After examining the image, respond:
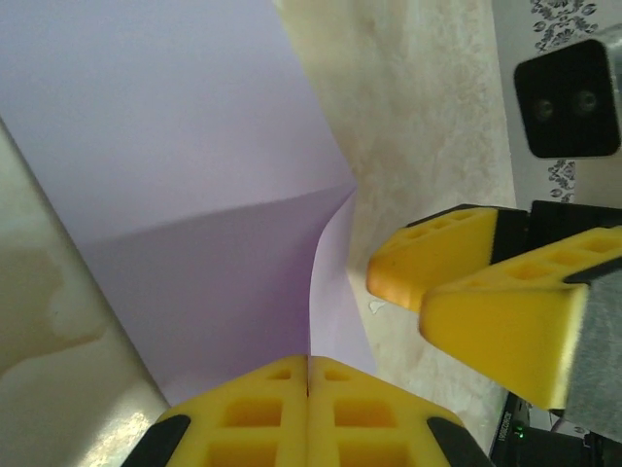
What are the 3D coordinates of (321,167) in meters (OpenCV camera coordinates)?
(0.007, -0.030, 0.166)

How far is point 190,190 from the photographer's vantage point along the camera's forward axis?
4.44 inches

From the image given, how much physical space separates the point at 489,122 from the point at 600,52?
33.4cm

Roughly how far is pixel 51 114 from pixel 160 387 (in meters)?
0.072

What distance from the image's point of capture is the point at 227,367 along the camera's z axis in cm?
12.0

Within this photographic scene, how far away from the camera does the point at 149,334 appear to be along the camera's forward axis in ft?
0.328

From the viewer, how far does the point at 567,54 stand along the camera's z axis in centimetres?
13.5

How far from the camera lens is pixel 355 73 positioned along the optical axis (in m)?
0.195

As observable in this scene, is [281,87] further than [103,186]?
Yes

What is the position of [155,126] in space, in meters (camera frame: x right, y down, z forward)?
(-0.041, -0.030, 0.105)

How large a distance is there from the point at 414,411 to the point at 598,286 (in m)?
0.059

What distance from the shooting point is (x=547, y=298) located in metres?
0.092

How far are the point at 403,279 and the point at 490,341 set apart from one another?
0.057 m

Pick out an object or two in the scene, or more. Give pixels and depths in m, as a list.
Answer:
- paper [194,145]: 0.115 m

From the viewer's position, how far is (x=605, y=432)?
0.098 metres

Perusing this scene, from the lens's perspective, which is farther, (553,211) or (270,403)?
(553,211)

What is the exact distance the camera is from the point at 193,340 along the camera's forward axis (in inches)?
4.35

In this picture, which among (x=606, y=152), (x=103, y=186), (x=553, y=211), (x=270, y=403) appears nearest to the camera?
(x=270, y=403)
